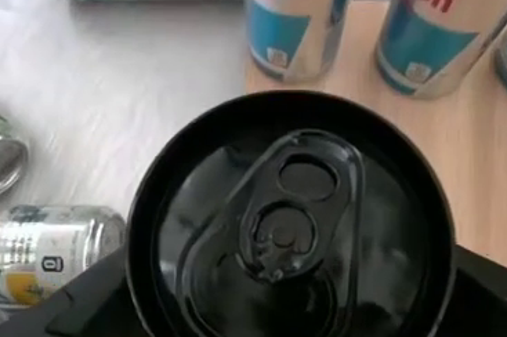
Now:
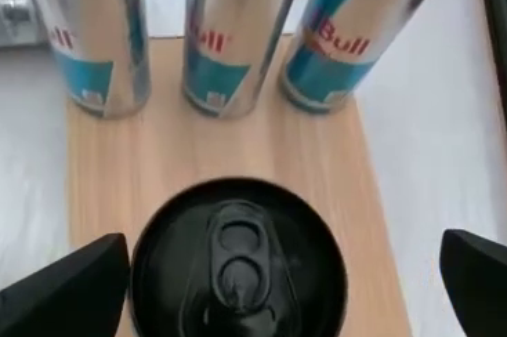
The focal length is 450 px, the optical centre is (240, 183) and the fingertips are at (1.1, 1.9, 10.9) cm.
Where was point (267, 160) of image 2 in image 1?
[465, 150]
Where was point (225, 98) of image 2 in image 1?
[431, 72]
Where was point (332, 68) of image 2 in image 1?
out of view
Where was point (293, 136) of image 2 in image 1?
[504, 126]
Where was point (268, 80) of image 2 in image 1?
[484, 57]
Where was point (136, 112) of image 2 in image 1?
[317, 79]
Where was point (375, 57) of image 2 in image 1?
out of view
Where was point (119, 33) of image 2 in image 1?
out of view
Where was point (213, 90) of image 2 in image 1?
[417, 61]
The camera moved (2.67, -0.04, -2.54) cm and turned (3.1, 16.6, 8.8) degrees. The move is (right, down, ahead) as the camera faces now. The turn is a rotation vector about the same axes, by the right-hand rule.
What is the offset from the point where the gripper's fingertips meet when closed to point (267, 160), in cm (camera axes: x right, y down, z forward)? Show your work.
In image 1: (465, 150)
Lens distortion: small
Corrected for the turn = (465, 150) rotated by (-3.1, -16.6, -8.8) degrees = (314, 155)
Shift in x = 314 - 267 = 47 px
Pixels from centre = 314 - 240 = 74 px
Depth = (focal length * move right - pixels from centre * move ahead) / shift = (450 * 2.67 - 74 * (-2.54)) / 47 = (1201.5 - (-187.96)) / 47 = 1389.46 / 47 = 29.6 cm
Right of the camera = (x - centre x) * depth / focal length = (267 - 240) * 29.6 / 450 = 1.8 cm
Down from the camera = (y - centre y) * depth / focal length = (160 - 183) * 29.6 / 450 = -1.5 cm
Offset = (right, down, depth) - fingertips = (1.8, -1.5, 29.6) - (1.1, 1.9, 10.9) = (0.7, -3.4, 18.7) cm
Between the fingers? no
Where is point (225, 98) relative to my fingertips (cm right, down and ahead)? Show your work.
In image 1: (431, 72)
Lens distortion: small
Corrected for the turn = (431, 72) rotated by (-3.1, -16.6, -8.8) degrees = (274, 88)
Shift in x = 274 - 225 = 49 px
Pixels from centre = 274 - 240 = 34 px
Depth = (focal length * move right - pixels from centre * move ahead) / shift = (450 * 2.67 - 34 * (-2.54)) / 49 = (1201.5 - (-86.36)) / 49 = 1287.86 / 49 = 26.3 cm
Right of the camera = (x - centre x) * depth / focal length = (225 - 240) * 26.3 / 450 = -0.9 cm
Down from the camera = (y - centre y) * depth / focal length = (98 - 183) * 26.3 / 450 = -5.0 cm
Offset = (right, down, depth) - fingertips = (-0.9, -5.0, 26.3) - (1.1, 1.9, 10.9) = (-2.0, -6.9, 15.4) cm
Between the fingers? no
